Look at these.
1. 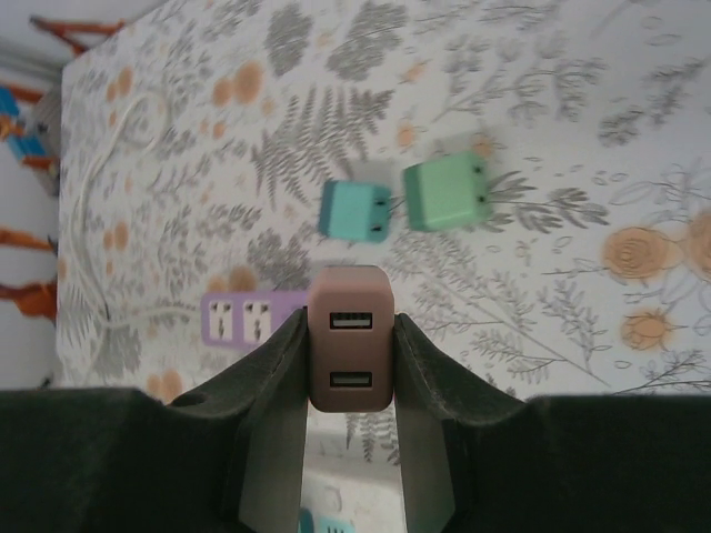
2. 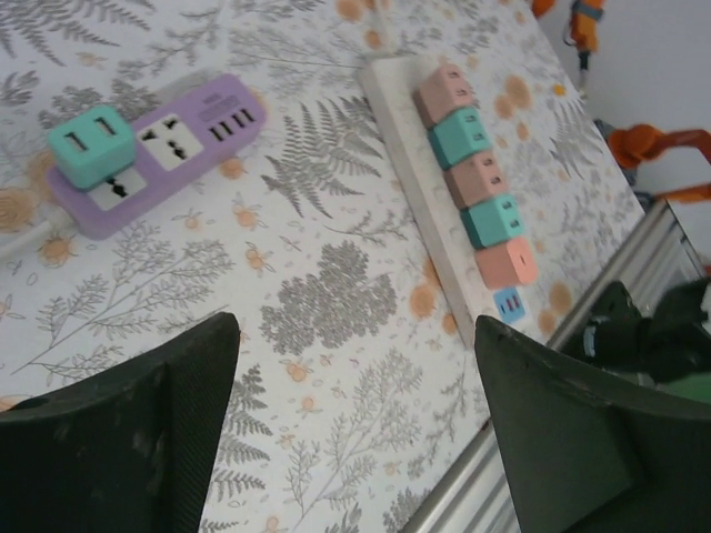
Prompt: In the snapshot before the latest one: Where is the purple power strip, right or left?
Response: left

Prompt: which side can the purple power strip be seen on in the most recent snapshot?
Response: left

